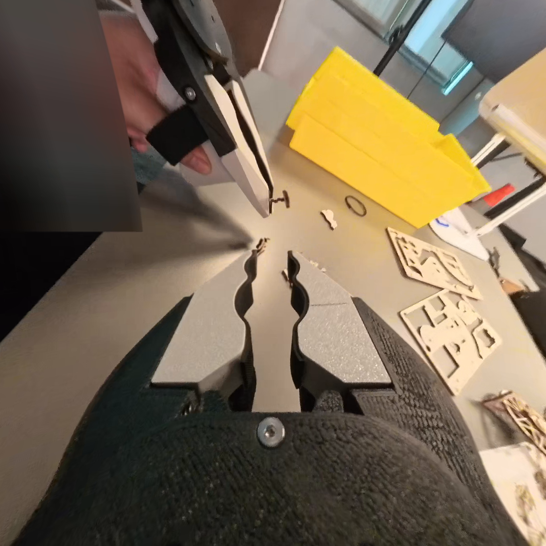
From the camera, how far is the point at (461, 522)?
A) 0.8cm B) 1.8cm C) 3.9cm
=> C
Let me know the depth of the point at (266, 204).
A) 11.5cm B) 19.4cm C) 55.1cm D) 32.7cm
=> B
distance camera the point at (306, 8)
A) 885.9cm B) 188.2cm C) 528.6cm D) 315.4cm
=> B
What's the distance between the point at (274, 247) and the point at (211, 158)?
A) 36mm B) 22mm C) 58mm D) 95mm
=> D
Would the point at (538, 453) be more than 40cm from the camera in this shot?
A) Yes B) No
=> B
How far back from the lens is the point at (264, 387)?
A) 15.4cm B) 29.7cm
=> A
